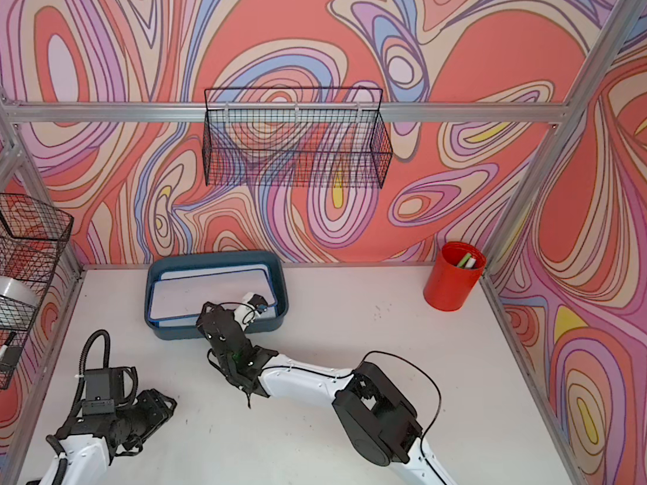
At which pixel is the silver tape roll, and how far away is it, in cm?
(16, 299), 71.0 cm
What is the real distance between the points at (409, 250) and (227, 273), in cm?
52.8
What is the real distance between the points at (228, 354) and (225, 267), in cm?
45.1
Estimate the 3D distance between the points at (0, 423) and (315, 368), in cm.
69.9
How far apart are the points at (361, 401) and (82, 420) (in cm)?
40.1
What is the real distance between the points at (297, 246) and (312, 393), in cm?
64.7
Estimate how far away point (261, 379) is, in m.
0.745
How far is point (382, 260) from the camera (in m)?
1.254
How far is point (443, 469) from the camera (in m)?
0.644
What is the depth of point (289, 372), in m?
0.711
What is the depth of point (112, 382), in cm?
69.5
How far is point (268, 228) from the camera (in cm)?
117.5
